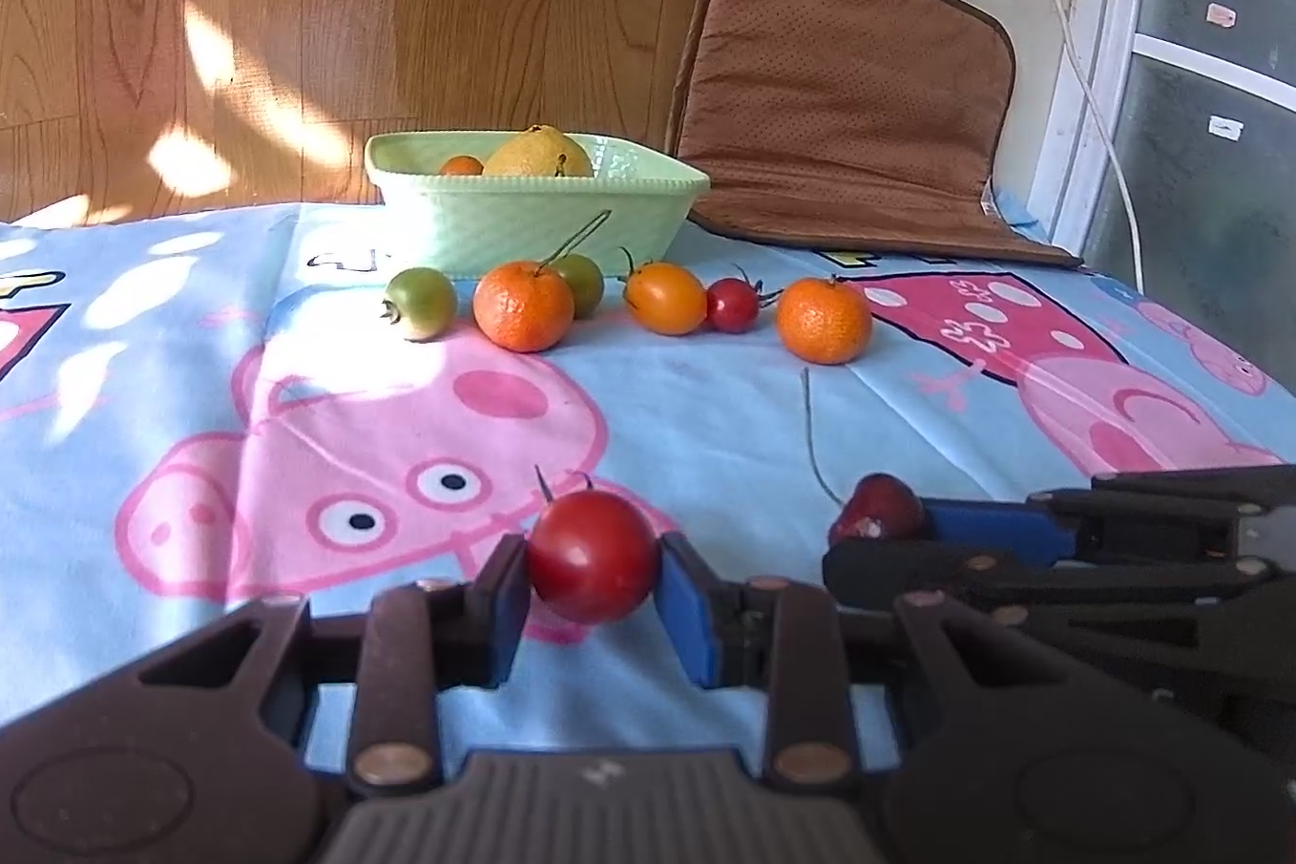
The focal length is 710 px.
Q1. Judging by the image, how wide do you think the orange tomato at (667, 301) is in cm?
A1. approximately 3.5 cm

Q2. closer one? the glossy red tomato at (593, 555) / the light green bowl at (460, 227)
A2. the glossy red tomato

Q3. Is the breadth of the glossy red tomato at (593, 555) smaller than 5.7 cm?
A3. yes

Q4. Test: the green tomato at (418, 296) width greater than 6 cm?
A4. no

